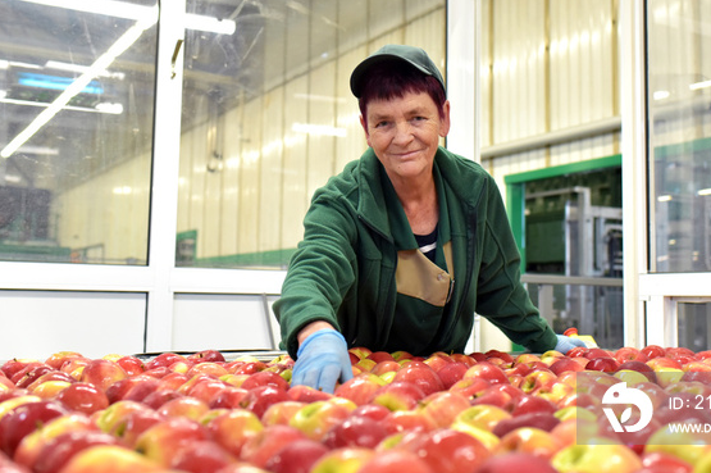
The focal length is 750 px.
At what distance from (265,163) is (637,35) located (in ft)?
6.21

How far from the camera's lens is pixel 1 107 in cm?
322

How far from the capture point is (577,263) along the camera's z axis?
23.9 feet

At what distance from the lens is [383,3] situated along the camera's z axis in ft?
13.7

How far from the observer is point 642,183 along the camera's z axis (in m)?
3.29

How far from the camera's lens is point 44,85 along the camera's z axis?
331 cm

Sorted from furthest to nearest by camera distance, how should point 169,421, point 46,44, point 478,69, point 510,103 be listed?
point 510,103 > point 478,69 > point 46,44 > point 169,421

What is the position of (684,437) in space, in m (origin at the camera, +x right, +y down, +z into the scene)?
(0.36, 0.22, 0.83)

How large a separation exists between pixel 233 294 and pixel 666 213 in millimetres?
2024

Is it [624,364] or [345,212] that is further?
[345,212]

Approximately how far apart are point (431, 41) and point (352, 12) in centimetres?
48

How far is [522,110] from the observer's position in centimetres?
686

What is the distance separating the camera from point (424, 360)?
1675 mm

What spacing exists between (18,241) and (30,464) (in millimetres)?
2699

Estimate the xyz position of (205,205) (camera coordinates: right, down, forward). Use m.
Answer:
(-0.72, -0.15, 3.66)

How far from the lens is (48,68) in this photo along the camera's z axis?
3318mm

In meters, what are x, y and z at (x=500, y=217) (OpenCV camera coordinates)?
(0.40, -0.05, 2.08)

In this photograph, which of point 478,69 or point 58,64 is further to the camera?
point 478,69

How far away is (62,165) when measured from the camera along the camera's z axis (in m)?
3.33

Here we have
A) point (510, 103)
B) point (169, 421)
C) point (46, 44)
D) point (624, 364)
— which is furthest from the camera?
point (510, 103)

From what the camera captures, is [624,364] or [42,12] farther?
[42,12]

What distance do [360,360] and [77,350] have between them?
1.99m

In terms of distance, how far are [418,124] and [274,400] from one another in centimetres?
96
